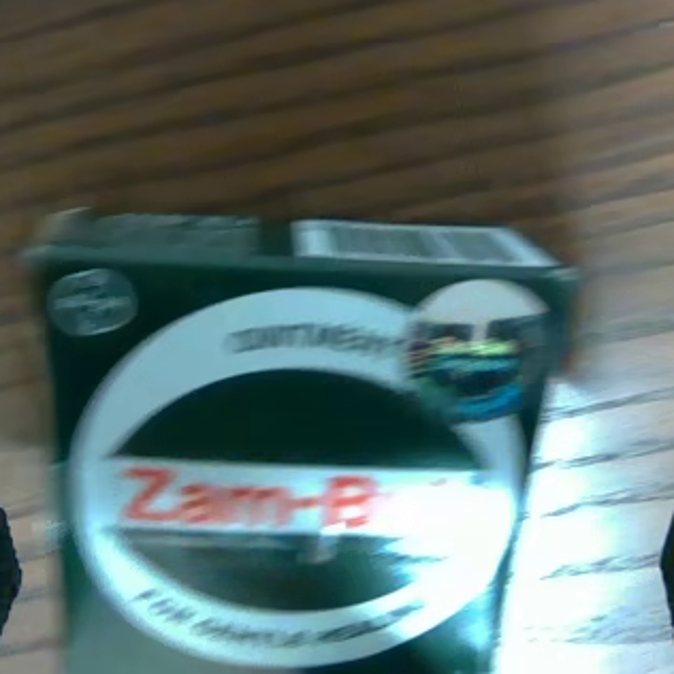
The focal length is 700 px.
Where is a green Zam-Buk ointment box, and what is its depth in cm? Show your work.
Location: (301, 363)
Edges: (56, 442), (530, 442)
Size in pixels = 530 - 56 = 474 px
True size: about 5.7 cm
Depth = focal length * true size / size in pixels = 700 * 5.7 / 474 = 8.4 cm
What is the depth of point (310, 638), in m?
0.092
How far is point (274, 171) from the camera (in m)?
0.098
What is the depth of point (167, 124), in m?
0.095
